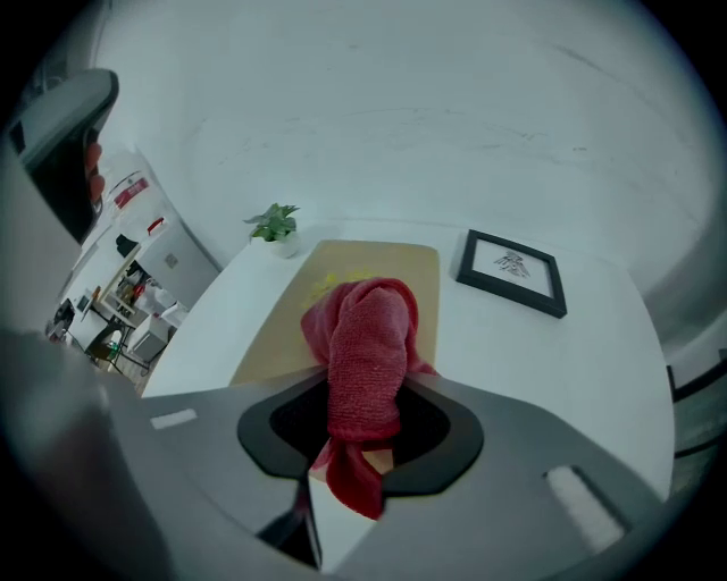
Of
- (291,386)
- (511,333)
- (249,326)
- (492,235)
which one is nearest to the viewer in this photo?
(291,386)

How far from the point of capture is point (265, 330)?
0.149 m

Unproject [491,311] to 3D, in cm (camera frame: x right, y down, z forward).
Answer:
(14.6, 2.9, 17.1)

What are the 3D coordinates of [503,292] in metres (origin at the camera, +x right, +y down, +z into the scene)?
(0.168, 0.007, 0.175)

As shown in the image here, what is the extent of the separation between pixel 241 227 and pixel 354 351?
1.937 feet

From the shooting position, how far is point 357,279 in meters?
0.169

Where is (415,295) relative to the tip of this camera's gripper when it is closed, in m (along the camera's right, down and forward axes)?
(0.051, -0.045, 0.039)

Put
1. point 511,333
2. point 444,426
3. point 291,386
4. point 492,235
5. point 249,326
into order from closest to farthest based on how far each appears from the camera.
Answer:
point 444,426 < point 291,386 < point 511,333 < point 249,326 < point 492,235

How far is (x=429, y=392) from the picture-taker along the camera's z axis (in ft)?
0.231

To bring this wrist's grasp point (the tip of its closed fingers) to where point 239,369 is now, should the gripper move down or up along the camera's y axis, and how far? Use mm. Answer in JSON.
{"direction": "down", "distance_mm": 23}

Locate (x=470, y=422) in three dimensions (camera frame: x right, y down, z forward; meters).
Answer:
(0.040, 0.051, 0.048)

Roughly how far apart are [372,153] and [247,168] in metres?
0.294

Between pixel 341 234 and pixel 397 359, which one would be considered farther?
pixel 341 234

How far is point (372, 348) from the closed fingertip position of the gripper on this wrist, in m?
0.034

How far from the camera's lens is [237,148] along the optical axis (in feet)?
0.858

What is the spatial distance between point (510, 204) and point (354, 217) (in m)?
0.278

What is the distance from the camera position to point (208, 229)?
545 mm

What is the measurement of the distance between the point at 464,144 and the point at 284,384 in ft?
1.050

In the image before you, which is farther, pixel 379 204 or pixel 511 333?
pixel 379 204

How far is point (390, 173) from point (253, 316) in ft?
0.973

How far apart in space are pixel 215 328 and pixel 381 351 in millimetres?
265

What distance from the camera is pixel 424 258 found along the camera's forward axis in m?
0.173

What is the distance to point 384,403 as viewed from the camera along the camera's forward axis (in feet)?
0.235

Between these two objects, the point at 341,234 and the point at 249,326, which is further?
the point at 341,234

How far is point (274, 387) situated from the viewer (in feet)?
0.230

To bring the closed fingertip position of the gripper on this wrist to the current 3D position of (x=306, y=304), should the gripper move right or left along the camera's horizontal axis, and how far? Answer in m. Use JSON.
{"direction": "left", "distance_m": 0.050}

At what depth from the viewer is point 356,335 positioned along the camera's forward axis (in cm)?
8.6
